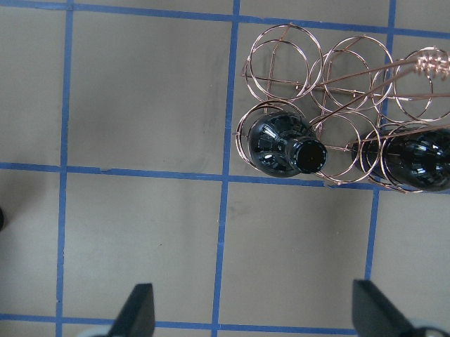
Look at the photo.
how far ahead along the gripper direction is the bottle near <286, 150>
Approx. 116mm.
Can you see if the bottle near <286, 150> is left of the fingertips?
No.
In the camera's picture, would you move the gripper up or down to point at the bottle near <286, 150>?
Up.
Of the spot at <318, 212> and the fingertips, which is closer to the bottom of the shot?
The fingertips.
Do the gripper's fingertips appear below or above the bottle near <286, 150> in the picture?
Below.
